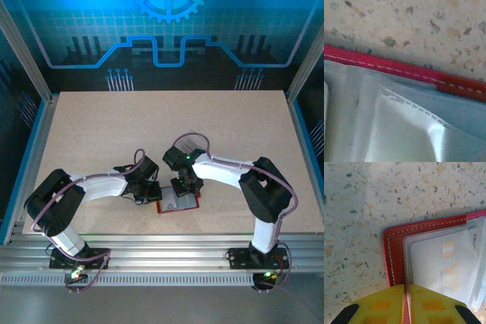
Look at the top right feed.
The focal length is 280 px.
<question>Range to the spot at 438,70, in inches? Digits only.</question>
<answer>3.6</answer>
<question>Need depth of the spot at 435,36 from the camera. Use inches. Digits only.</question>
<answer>3.5</answer>
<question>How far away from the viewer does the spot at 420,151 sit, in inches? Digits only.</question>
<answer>3.9</answer>
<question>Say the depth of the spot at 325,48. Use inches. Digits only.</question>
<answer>3.7</answer>
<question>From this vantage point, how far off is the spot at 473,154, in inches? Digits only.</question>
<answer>3.8</answer>
